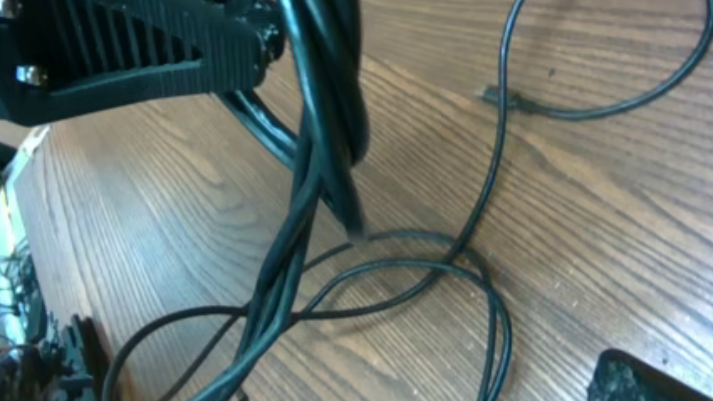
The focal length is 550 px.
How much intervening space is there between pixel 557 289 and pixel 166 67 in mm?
233

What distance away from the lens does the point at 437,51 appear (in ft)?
1.295

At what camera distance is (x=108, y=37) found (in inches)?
5.18

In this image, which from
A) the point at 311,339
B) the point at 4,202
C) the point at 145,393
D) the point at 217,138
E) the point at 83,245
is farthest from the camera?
the point at 4,202

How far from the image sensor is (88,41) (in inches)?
5.21

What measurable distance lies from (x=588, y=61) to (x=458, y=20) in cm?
10.5

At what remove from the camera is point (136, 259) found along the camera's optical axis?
0.534m

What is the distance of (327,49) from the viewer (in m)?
0.101

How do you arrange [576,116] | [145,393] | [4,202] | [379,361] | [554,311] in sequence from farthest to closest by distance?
[4,202]
[145,393]
[379,361]
[576,116]
[554,311]

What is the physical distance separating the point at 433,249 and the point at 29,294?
2636 mm

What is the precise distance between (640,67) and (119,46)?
0.278m

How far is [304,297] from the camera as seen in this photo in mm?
389

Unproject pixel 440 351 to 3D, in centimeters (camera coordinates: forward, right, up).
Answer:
(31.7, 4.7, -8.6)

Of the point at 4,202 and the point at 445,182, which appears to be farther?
the point at 4,202

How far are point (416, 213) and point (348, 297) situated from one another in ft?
0.238

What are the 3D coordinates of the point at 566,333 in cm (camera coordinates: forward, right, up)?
(28.1, 10.5, -6.6)

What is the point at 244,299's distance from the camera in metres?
0.424

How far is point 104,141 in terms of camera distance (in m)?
0.672

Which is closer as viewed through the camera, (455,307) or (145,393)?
(455,307)

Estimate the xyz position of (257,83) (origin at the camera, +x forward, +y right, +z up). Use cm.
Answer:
(13.4, -2.5, 2.9)

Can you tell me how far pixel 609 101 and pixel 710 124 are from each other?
51mm

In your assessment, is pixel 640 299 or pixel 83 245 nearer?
pixel 640 299

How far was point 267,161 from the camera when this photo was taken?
0.465 meters
